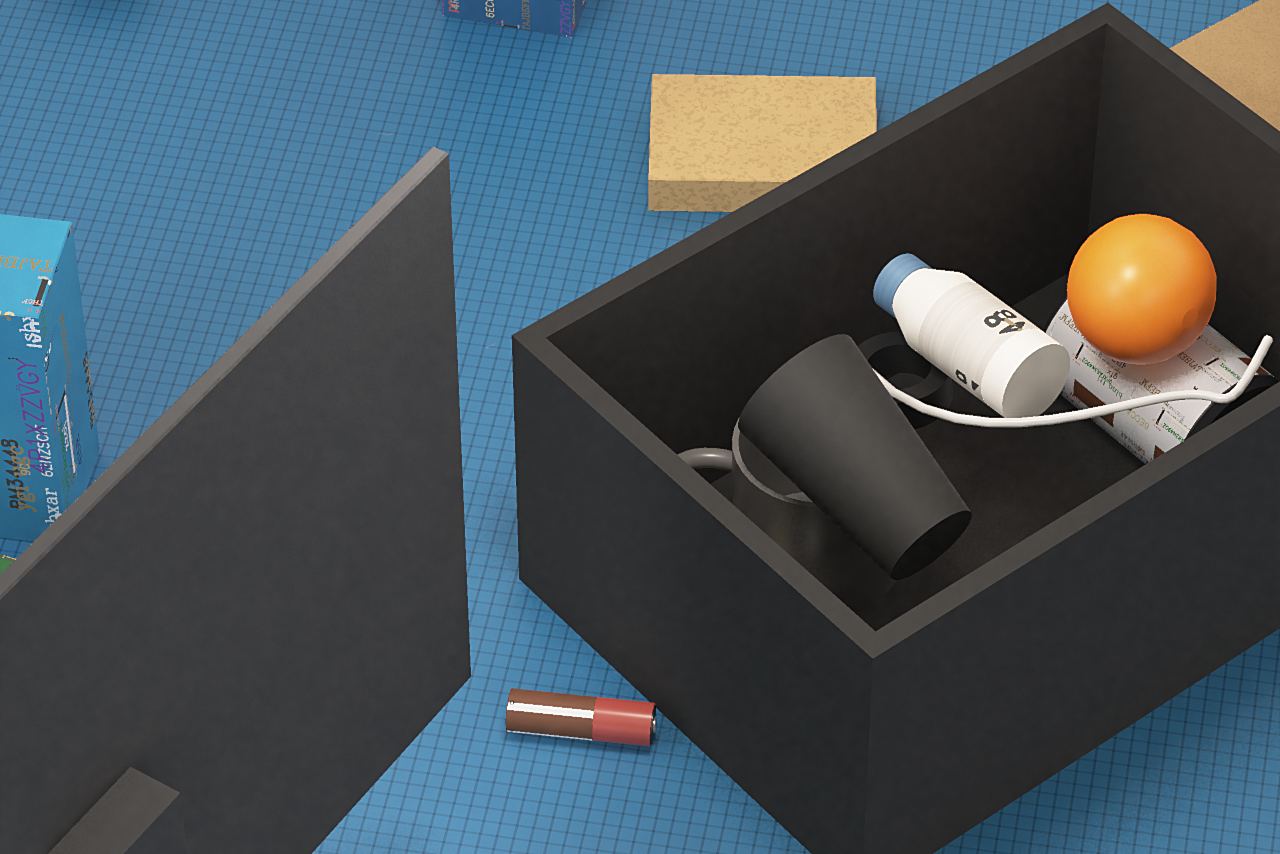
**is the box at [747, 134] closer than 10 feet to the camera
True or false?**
true

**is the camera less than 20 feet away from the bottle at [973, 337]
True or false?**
true

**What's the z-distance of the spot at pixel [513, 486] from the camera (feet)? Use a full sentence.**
By my estimate, the spot at pixel [513, 486] is 7.9 feet from the camera.

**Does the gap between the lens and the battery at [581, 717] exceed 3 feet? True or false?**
true

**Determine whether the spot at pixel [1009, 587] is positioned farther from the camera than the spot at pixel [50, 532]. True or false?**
true

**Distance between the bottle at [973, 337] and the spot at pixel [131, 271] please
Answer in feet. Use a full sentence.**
As the crow flies, the bottle at [973, 337] to the spot at pixel [131, 271] is 1.6 feet.

